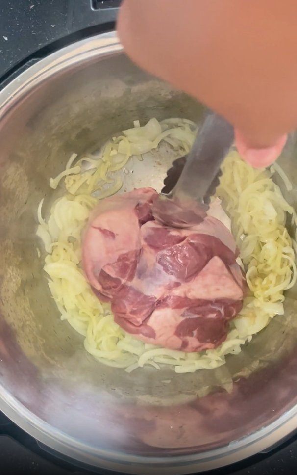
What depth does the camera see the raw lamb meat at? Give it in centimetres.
Looks like 43.1 centimetres.
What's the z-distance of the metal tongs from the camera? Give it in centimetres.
33.3 centimetres.
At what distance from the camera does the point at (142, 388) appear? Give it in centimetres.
Its depth is about 44.0 centimetres.
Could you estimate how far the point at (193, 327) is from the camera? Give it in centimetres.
It's roughly 43.7 centimetres from the lens.
